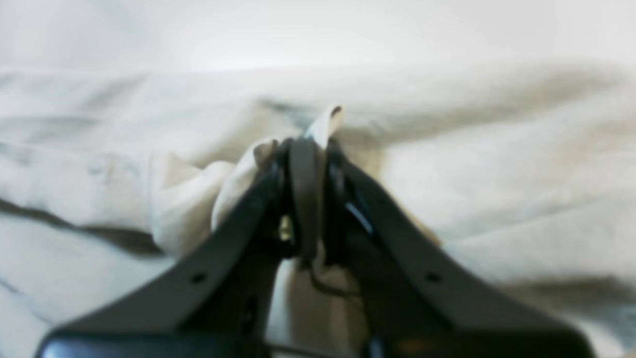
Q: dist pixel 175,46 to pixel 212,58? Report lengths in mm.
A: Just about 36 millimeters.
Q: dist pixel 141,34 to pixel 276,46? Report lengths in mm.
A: Just about 111 millimeters.
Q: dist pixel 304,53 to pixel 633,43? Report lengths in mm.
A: Just about 127 millimeters.
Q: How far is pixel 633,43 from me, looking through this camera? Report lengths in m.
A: That's 0.097 meters.
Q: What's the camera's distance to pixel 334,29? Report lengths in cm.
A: Roughly 14.1 centimeters.
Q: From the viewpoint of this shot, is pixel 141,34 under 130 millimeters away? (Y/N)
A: N
